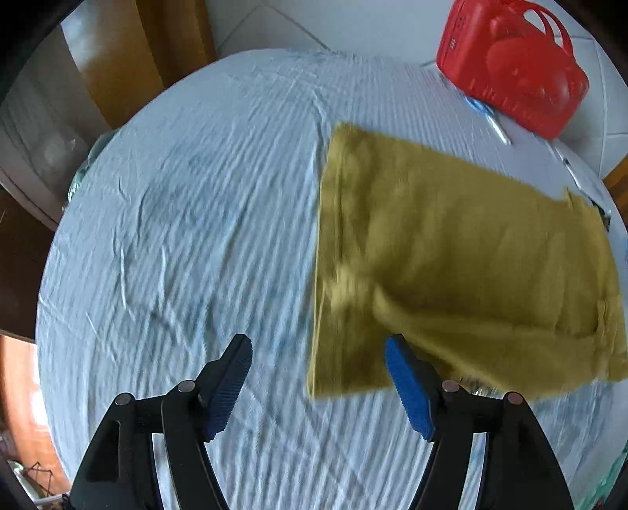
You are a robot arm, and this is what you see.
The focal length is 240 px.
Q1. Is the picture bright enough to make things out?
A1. Yes, the lighting is bright enough to see the main objects clearly.

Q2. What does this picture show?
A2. A two-fingered gripper is held over a round surface covered in pale blue cloth, with a mustard-yellow piece of fabric lying on it.

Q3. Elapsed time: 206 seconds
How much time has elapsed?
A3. 206 seconds

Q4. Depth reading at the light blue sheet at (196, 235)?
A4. 189 millimeters

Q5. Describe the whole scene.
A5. A round surface draped in a light blue, wrinkled cloth fills most of the view, with a partly folded mustard-yellow fabric item on its right side. A red plastic case with a handle sits near the top right, next to a few small items. Black gripper fingers with blue pads reach in from the bottom edge.

